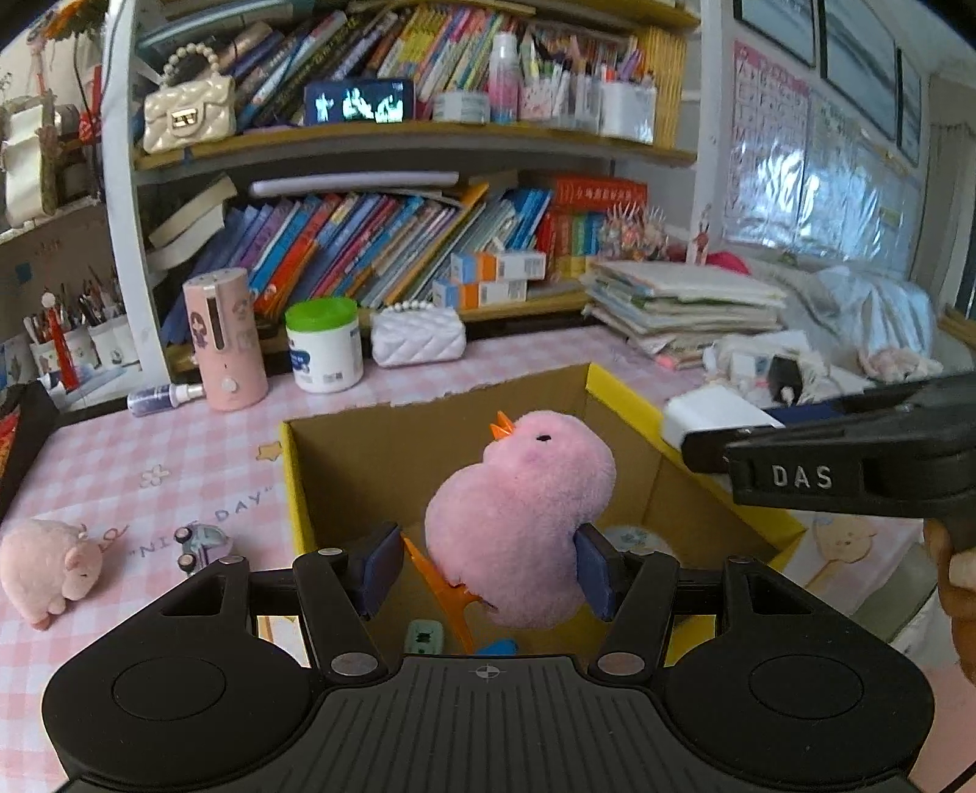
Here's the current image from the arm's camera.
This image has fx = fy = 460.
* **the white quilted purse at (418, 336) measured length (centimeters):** 12
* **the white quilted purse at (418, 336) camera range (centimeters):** 59
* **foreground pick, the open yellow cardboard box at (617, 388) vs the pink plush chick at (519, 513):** pink plush chick
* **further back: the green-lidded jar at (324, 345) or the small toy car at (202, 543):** green-lidded jar
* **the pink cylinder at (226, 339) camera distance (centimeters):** 46
